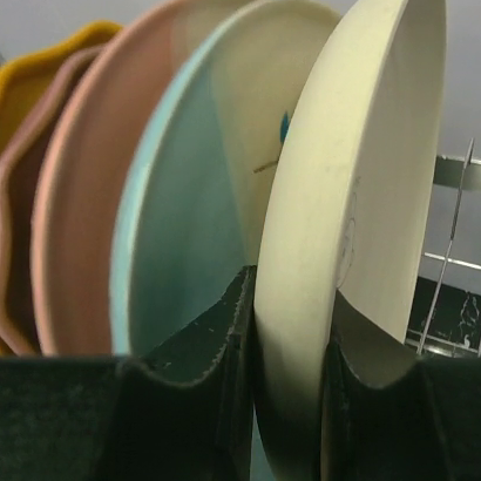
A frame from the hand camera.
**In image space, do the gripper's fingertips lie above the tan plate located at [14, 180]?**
No.

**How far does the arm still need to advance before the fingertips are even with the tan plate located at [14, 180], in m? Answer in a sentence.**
Only counting the approach direction, the tan plate located at [14, 180] is forward of the fingertip plane by 0.031m.

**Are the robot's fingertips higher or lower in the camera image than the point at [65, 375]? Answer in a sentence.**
In the camera image, the robot's fingertips appear higher than the point at [65, 375].

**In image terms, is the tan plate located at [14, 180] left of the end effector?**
yes

